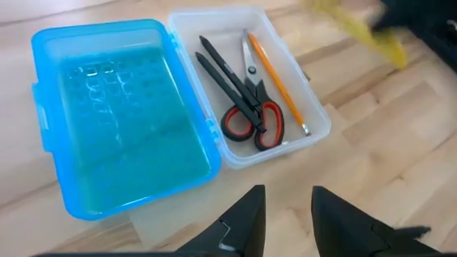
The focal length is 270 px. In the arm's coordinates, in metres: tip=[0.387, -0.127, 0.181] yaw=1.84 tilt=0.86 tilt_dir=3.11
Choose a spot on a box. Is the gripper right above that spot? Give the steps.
Box: pixel (315, 120)
Going straight down, the gripper lands at: (217, 244)
Gap right in the image ≈ 0.101 m
Gap up in the image ≈ 0.143 m
Image right, in the arm's axes = (cos(yaw), sin(yaw)) = (cos(1.84), sin(1.84)) = (-0.266, 0.964)
Image up, in the arm's axes = (-sin(yaw), cos(yaw)) = (-0.964, -0.266)
Move = gap right × image right + gap up × image up = 0.101 × (-0.266, 0.964) + 0.143 × (-0.964, -0.266) = (-0.165, 0.059) m
Goal = tip + move = (0.387, -0.127) + (-0.165, 0.059) = (0.222, -0.068) m
Distance to move = √((-0.165)² + 0.059²) = 0.175 m
Lined up (within 0.02 m)? 0.175 ≥ 0.02, so no
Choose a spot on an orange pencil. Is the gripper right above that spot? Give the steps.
Orange pencil: pixel (278, 82)
Going straight down, the gripper lands at: (217, 244)
Gap right in the image ≈ 0.062 m
Gap up in the image ≈ 0.206 m
Image right, in the arm's axes = (cos(yaw), sin(yaw)) = (cos(1.84), sin(1.84)) = (-0.266, 0.964)
Image up, in the arm's axes = (-sin(yaw), cos(yaw)) = (-0.964, -0.266)
Move = gap right × image right + gap up × image up = 0.062 × (-0.266, 0.964) + 0.206 × (-0.964, -0.266) = (-0.215, 0.005) m
Goal = tip + move = (0.387, -0.127) + (-0.215, 0.005) = (0.172, -0.122) m
Distance to move = √((-0.215)² + 0.005²) = 0.215 m
Lined up (within 0.02 m)? 0.215 ≥ 0.02, so no
